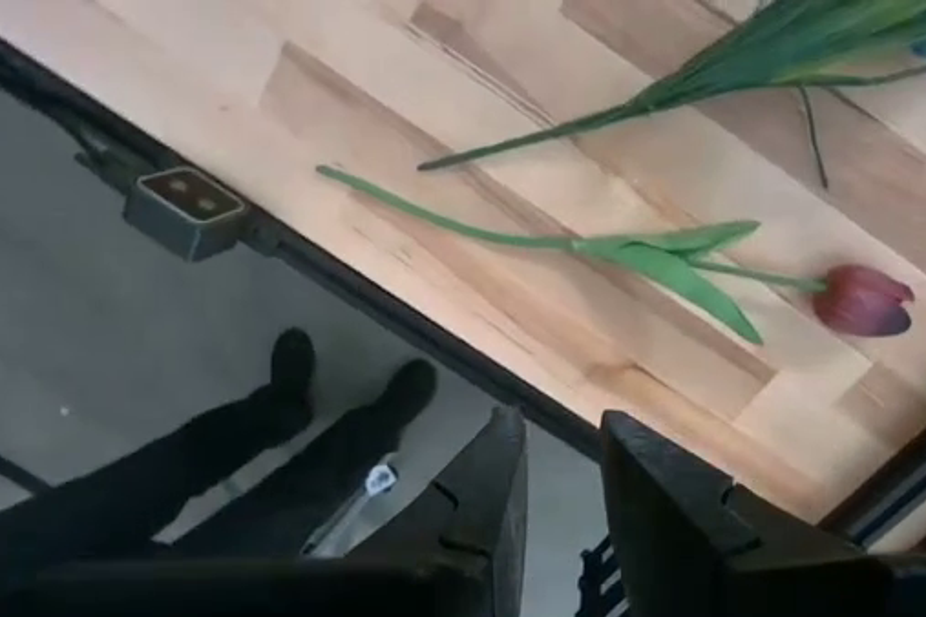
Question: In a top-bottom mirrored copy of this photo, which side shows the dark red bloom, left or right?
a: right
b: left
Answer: a

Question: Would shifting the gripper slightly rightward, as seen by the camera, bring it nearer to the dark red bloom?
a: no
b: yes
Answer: b

